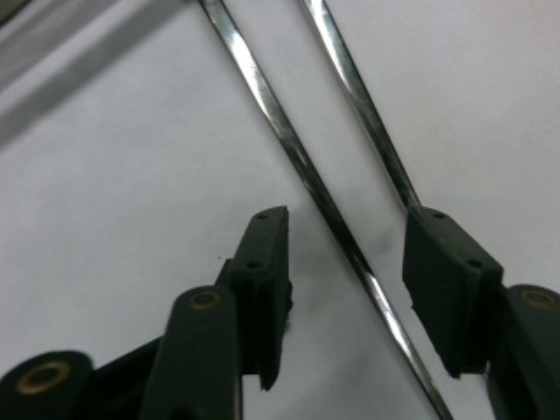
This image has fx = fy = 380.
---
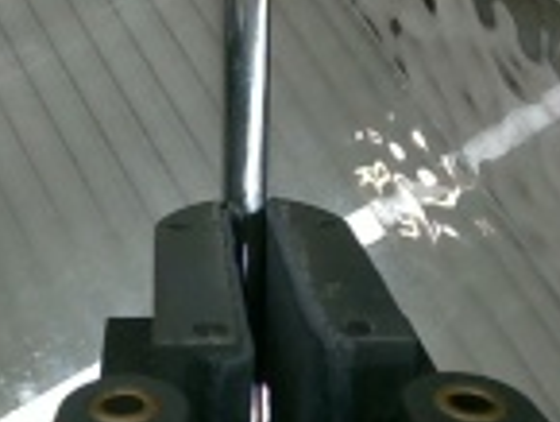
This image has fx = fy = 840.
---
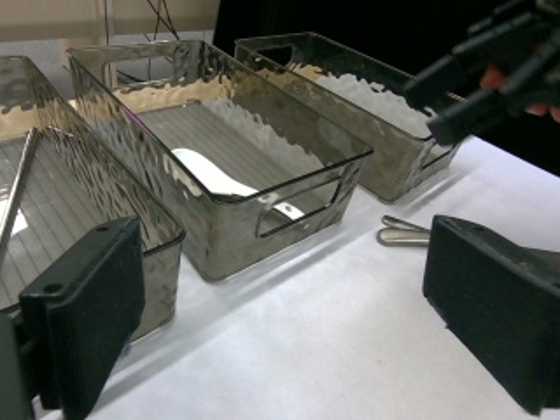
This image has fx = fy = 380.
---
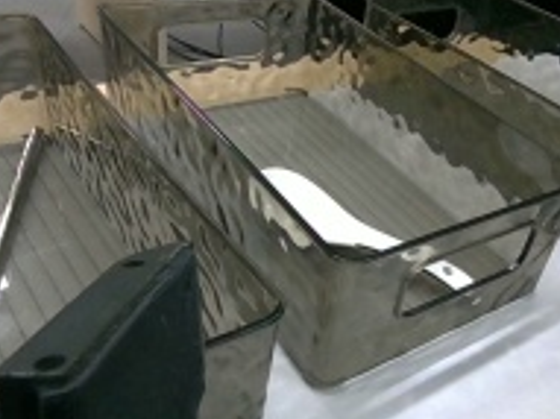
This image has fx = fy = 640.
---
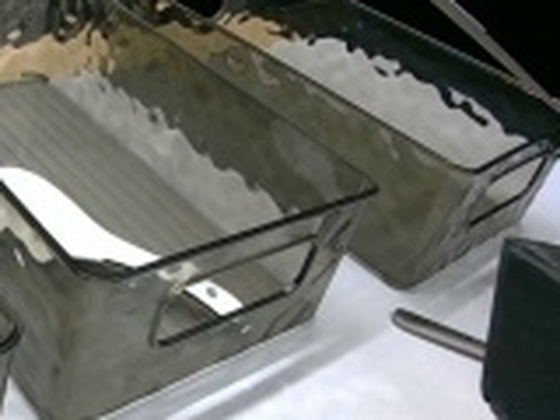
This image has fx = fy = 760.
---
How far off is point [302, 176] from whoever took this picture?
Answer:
361 mm
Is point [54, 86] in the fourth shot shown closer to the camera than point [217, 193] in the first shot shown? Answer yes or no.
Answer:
No
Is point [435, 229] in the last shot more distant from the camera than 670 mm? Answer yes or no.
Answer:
No
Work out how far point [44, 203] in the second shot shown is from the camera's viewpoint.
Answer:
214 mm
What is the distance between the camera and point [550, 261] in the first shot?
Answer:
118 mm
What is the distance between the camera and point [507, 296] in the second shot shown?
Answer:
215 mm
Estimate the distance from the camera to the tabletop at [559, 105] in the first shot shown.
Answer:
114 mm
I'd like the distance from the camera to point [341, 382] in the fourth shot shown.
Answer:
279 mm
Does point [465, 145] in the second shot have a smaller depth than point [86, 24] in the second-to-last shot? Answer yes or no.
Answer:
Yes
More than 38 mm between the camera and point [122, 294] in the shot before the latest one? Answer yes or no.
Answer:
Yes
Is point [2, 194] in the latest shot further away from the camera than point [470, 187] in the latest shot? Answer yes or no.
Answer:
No
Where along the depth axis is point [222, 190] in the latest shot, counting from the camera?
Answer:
398 mm
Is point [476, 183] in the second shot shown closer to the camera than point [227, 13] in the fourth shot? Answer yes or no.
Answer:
Yes
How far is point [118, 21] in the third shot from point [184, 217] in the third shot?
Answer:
1678 mm
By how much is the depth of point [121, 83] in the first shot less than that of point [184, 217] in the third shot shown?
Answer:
144 mm
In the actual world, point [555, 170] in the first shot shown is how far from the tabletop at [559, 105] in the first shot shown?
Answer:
21 mm
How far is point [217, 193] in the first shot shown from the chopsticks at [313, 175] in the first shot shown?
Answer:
30 mm
